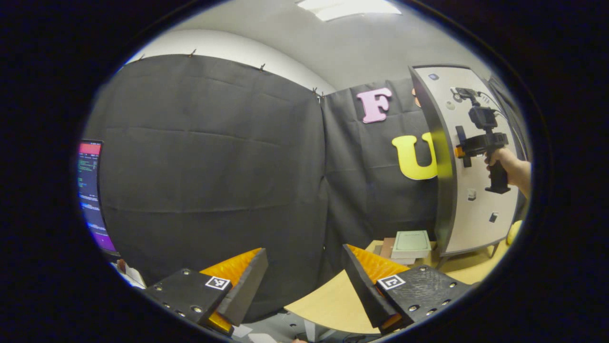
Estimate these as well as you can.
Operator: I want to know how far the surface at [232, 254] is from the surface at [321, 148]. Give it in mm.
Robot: Around 1023 millimeters
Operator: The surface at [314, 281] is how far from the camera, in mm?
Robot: Around 899 millimeters
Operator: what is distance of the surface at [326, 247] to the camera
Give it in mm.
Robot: Around 1130 millimeters
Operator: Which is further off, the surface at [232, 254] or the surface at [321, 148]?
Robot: The surface at [321, 148]
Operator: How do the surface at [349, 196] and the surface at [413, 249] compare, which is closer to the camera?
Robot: The surface at [413, 249]
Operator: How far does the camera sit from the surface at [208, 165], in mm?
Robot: Around 572 millimeters
